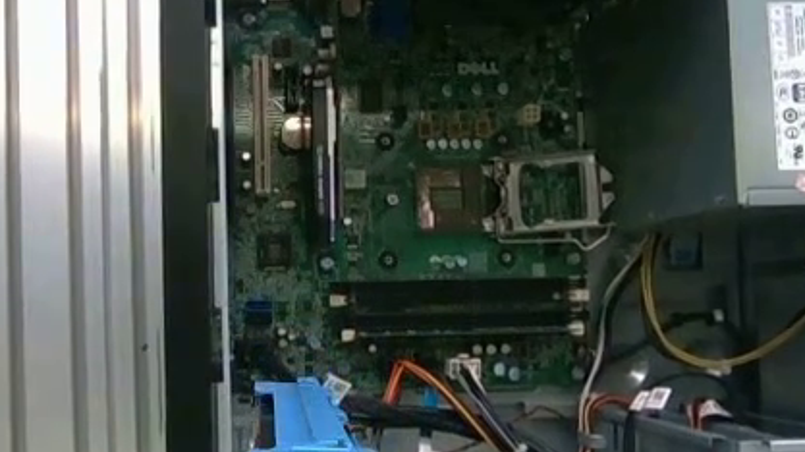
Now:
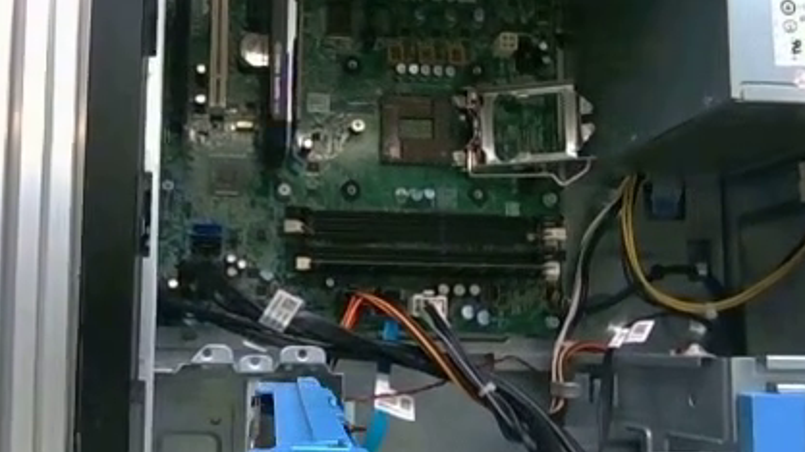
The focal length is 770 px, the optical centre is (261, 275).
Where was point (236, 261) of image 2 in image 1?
[286, 333]
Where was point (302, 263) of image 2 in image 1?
[347, 335]
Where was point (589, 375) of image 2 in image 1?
[613, 425]
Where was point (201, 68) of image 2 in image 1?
[246, 155]
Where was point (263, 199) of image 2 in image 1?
[308, 273]
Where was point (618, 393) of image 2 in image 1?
[639, 450]
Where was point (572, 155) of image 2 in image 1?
[593, 222]
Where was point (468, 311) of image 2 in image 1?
[499, 369]
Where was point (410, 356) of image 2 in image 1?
[449, 423]
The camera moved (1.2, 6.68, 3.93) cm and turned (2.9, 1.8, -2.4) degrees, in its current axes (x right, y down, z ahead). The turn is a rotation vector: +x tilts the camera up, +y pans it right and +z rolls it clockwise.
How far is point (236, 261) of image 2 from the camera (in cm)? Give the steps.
In image 1: (286, 333)
Lens distortion: small
Corrected for the turn = (286, 333) rotated by (-2.9, -1.8, 2.4) degrees = (259, 373)
Parallax in y = 373 - 261 = 112 px
Pixels from centre = 373 - 275 = 98 px
Depth = (focal length × move down - pixels from centre × move ahead) / parallax = (770 × 6.68 - 98 × 3.93) / 112 = (5143.6 - 385.14) / 112 = 4758.46 / 112 = 42.5 cm
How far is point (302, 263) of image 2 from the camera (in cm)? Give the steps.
In image 1: (347, 335)
Lens distortion: small
Corrected for the turn = (347, 335) rotated by (-2.9, -1.8, 2.4) degrees = (320, 377)
Parallax in y = 377 - 263 = 114 px
Pixels from centre = 377 - 275 = 102 px
Depth = (focal length × move down - pixels from centre × move ahead) / parallax = (770 × 6.68 - 102 × 3.93) / 114 = (5143.6 - 400.86) / 114 = 4742.74 / 114 = 41.6 cm
